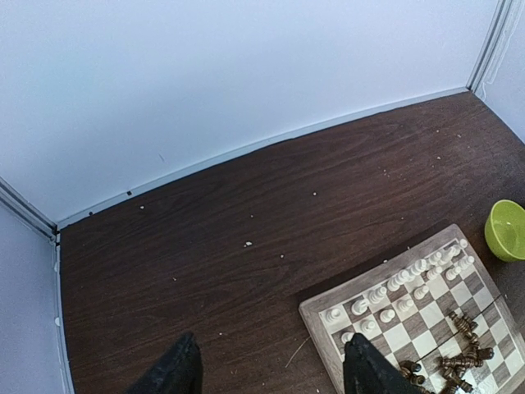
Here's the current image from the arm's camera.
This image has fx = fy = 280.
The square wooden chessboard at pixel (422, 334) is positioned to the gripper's right.
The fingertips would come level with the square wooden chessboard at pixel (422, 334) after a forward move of 0.143 m.
